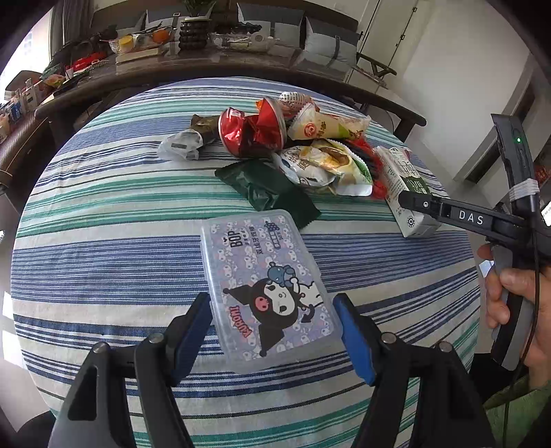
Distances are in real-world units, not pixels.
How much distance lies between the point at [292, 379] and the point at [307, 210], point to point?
15.0 cm.
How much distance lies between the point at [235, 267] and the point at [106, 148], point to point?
26.9 cm.
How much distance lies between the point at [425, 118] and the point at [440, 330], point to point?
268.6 cm.
